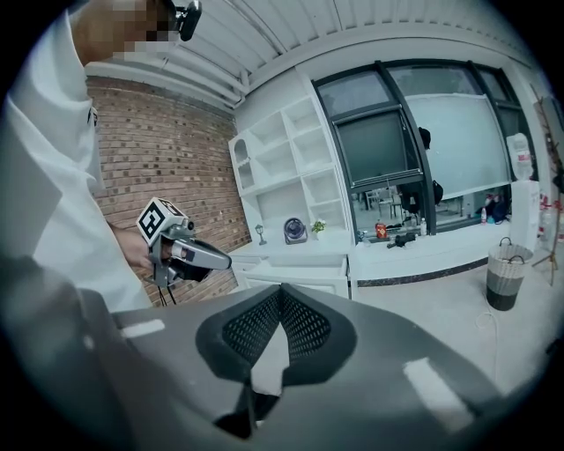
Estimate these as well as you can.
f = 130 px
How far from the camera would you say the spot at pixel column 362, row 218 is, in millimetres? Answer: Somewhere near 1461 millimetres.
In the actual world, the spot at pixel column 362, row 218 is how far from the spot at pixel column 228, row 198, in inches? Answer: 61.6 inches
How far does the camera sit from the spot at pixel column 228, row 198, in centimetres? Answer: The camera is 137.8 centimetres from the spot at pixel column 228, row 198.
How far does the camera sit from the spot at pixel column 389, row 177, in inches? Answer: 45.7 inches, roughly.
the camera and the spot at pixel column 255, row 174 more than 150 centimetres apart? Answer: Nope.
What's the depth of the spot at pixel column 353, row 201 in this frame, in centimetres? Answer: It's about 143.9 centimetres away.
